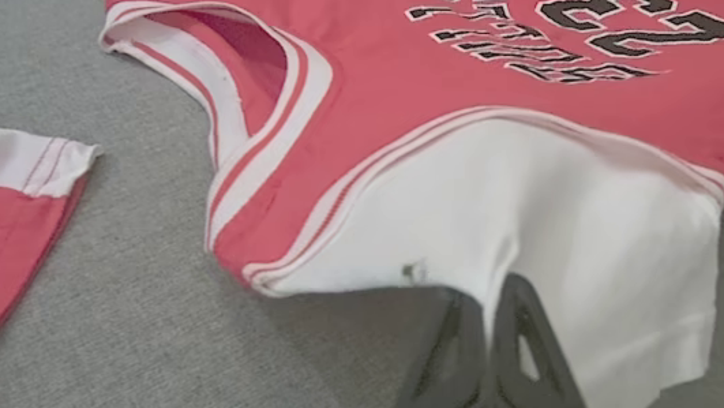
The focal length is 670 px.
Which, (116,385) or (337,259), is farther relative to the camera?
(116,385)

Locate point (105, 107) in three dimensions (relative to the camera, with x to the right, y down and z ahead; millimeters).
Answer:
(-106, -40, 306)

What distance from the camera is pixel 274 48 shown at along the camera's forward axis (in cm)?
31.7

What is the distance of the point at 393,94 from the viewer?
270 millimetres

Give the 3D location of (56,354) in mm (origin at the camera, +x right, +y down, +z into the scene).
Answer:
(-95, 48, 227)

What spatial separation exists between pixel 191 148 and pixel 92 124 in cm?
4.3

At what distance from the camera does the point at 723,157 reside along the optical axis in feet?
0.738

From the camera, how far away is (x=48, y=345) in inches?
9.02

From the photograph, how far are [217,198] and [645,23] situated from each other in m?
0.242

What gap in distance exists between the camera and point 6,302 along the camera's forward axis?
23.6cm

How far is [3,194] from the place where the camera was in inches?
10.33

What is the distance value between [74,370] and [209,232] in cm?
5.9

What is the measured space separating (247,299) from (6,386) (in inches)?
2.96

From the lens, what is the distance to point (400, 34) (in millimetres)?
329

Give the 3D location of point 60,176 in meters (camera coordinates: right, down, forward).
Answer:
(-0.109, -0.010, 0.269)

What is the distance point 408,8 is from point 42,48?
0.173 meters

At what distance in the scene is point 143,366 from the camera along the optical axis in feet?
0.738

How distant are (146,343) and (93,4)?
8.35 inches

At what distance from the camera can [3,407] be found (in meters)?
0.216
